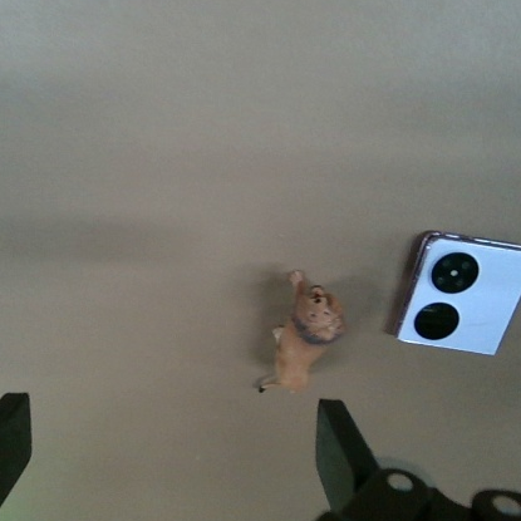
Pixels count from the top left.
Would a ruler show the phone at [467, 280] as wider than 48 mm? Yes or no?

yes

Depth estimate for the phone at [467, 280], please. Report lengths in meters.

0.34 m

